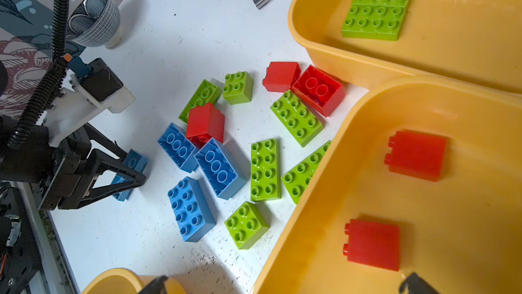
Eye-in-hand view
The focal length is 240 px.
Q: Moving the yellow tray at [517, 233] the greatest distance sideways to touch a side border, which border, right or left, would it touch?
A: Left.
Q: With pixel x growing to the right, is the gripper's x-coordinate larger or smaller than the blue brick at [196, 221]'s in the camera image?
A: Larger.
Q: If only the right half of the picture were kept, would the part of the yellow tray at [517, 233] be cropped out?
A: No.
